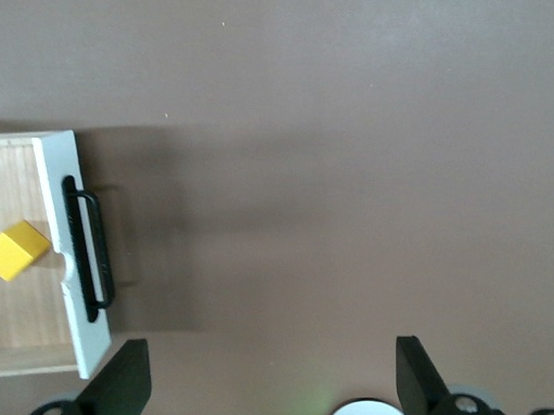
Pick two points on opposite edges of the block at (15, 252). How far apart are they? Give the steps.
Physical size ≈ 5.4 cm
Endpoints: (0, 232), (27, 267)
Size in the image = √((27 - 0)² + (267 - 232)²) = 44 px
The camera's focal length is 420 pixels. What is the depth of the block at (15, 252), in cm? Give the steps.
Depth = focal length · physical size / size in the image = 420 · 5.4 / 44 = 51.5 cm
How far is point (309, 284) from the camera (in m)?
0.669
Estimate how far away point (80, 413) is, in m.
0.105
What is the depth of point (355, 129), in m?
0.595
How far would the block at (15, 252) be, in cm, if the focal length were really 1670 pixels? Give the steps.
Depth = focal length · physical size / size in the image = 1670 · 5.4 / 44 = 205.0 cm
